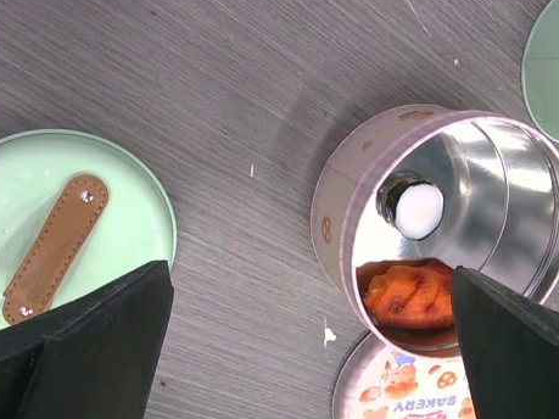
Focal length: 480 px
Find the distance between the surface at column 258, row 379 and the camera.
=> 30.6 centimeters
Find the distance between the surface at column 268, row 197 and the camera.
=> 27.5 centimeters
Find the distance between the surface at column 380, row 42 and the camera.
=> 26.6 centimeters
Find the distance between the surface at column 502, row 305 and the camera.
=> 10.5 centimeters
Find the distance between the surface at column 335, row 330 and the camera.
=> 31.0 centimeters
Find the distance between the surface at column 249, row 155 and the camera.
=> 26.6 centimeters
